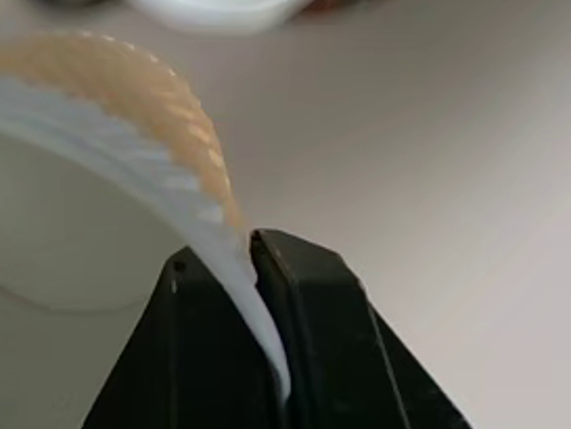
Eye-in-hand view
Find which of pixel (446, 220) and pixel (136, 337) lies farther from the camera.
Answer:
Pixel (446, 220)
Find which of pixel (367, 427) and pixel (38, 283) lies farther from the camera.
Answer:
Pixel (38, 283)
Find which of pixel (5, 252) and pixel (187, 396) lies farther from the camera.
Answer:
Pixel (5, 252)
Does pixel (153, 335) sit beyond the 4.4 centimetres mark from the camera? Answer yes or no.
Answer:
Yes
